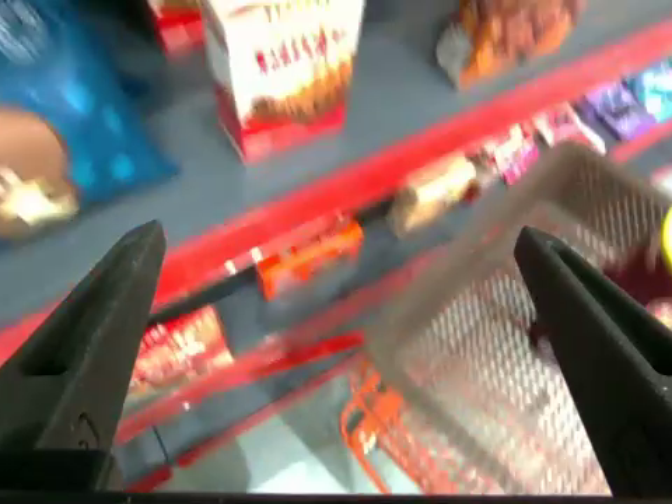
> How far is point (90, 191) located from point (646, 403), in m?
Approx. 0.310 m.
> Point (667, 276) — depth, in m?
Approx. 0.294 m.
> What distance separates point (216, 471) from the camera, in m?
Approx. 0.986 m.
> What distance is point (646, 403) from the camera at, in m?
Approx. 0.078 m.
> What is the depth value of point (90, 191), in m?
Approx. 0.292 m.
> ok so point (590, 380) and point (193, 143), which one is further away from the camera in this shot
Point (193, 143).
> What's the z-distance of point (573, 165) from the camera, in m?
Approx. 0.477 m.
